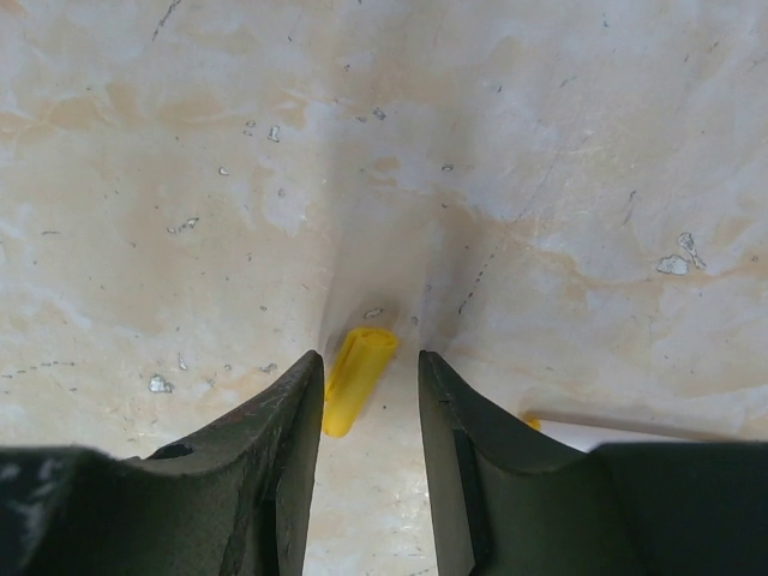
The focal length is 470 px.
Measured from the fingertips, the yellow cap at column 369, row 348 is 6 millimetres away.
